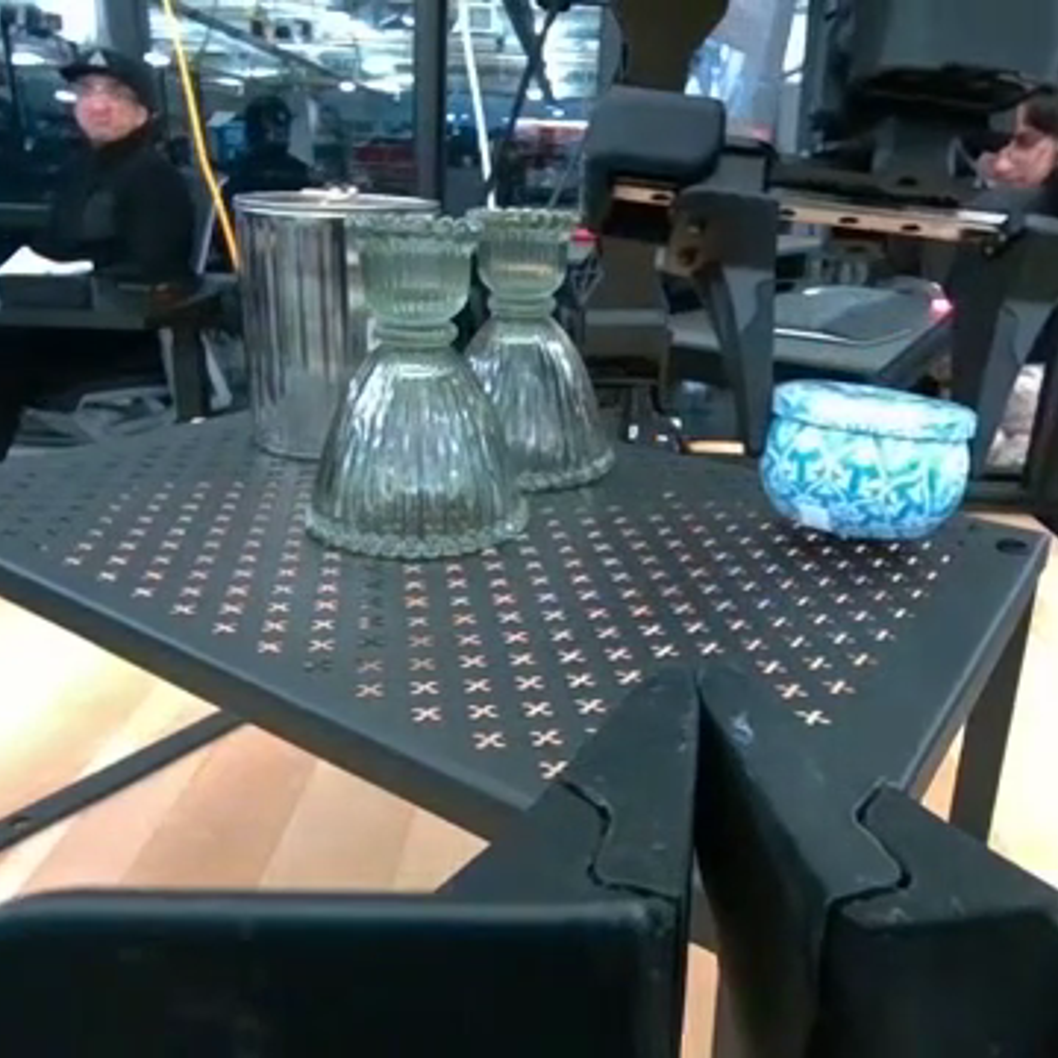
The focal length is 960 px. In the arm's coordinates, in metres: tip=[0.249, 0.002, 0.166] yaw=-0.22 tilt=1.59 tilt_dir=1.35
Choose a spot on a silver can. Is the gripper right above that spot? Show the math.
Silver can: at (304, 292)
Going straight down, the gripper lands: below the image
Offset right in the image ≈ -0.117 m
Offset up in the image ≈ 0.253 m
Image right, in the arm's axes = (cos(yaw), sin(yaw)) = (cos(-0.22), sin(-0.22)) = (0.976, -0.218)
Image up, in the arm's axes = (-sin(yaw), cos(yaw)) = (0.218, 0.976)
Move = offset right × image right + offset up × image up = -0.117 × (0.976, -0.218) + 0.253 × (0.218, 0.976) = (-0.059, 0.272) m
New position = tip + move = (0.249, 0.002) + (-0.059, 0.272) = (0.190, 0.274) m
Length of the move = √((-0.059)² + 0.272²) = 0.278 m
Lined up (within 0.02 m)? 0.278 ≥ 0.02, so no
